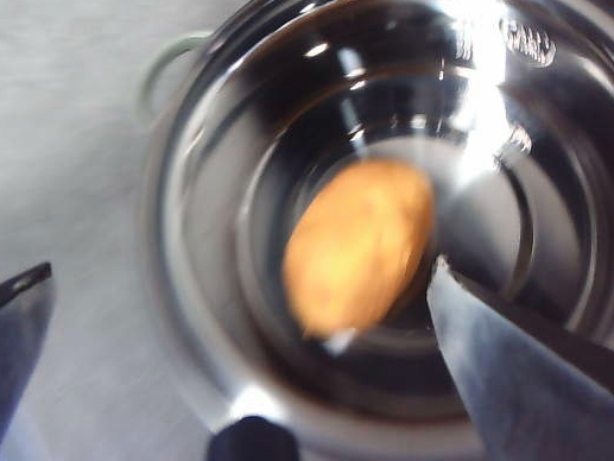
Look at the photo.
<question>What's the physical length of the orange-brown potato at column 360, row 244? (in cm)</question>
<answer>About 9.7 cm</answer>
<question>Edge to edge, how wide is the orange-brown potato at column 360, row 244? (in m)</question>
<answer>About 0.061 m</answer>
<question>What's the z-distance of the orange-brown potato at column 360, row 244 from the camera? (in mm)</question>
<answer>About 249 mm</answer>
